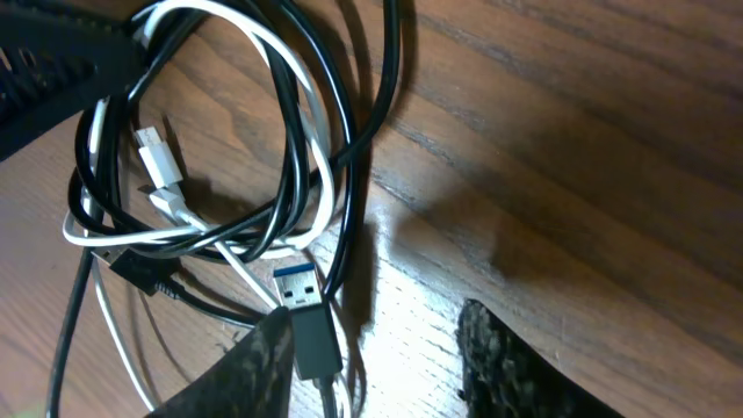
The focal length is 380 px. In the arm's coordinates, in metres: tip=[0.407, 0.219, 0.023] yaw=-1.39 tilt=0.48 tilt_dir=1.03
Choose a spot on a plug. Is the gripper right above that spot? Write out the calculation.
Plug: at (318, 364)
Where the gripper would land: (401, 304)
Offset right in the picture: about -0.020 m
Offset up in the picture: about -0.015 m
Picture right, in the arm's axes = (cos(yaw), sin(yaw)) = (cos(-1.39), sin(-1.39)) = (0.180, -0.984)
Picture up, in the arm's axes = (-sin(yaw), cos(yaw)) = (0.984, 0.180)
Move = offset right * picture right + offset up * picture up = -0.020 * (0.180, -0.984) + (-0.015) * (0.984, 0.180) = (-0.018, 0.017) m
New position = tip + move = (0.407, 0.219) + (-0.018, 0.017) = (0.389, 0.236) m
Distance to move = sqrt((-0.018)^2 + 0.017^2) = 0.025 m
Lined up (within 0.02 m)? 0.025 >= 0.02, so no
